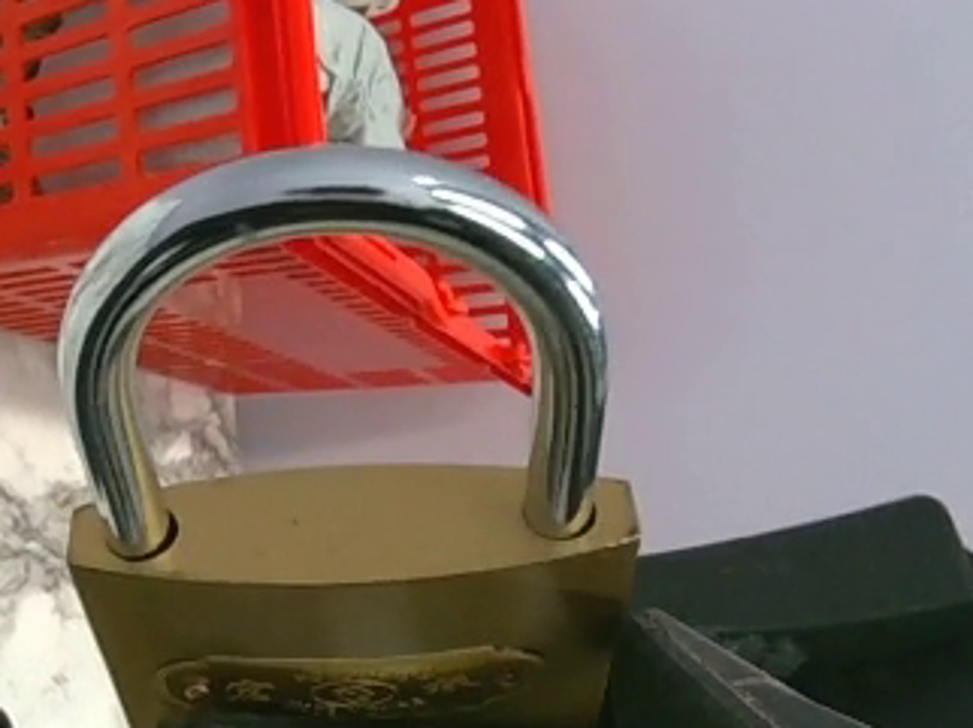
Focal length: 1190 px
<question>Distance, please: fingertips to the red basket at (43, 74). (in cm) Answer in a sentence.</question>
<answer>Measured from the fingertips, the red basket at (43, 74) is 36 centimetres away.</answer>
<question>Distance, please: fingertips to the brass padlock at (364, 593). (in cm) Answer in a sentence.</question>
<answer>Measured from the fingertips, the brass padlock at (364, 593) is 2 centimetres away.</answer>
